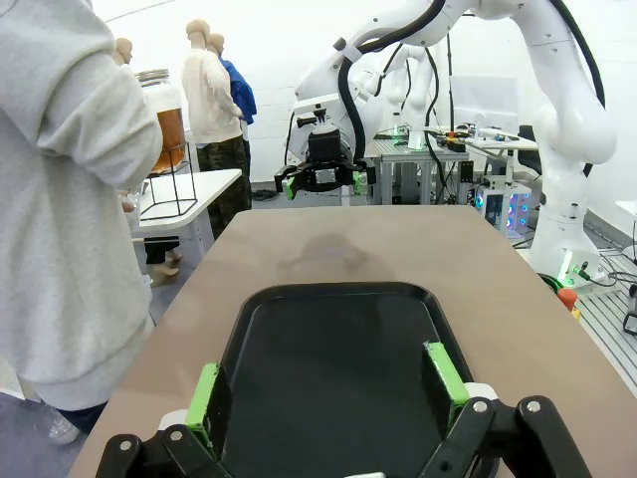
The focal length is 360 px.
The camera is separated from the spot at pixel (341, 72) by 61 centimeters.
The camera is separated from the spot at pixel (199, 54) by 186 centimeters.
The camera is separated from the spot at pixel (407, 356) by 39 centimeters.
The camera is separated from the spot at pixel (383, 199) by 245 centimeters.
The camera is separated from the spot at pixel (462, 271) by 56 centimeters.
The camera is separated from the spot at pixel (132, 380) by 36 centimeters.
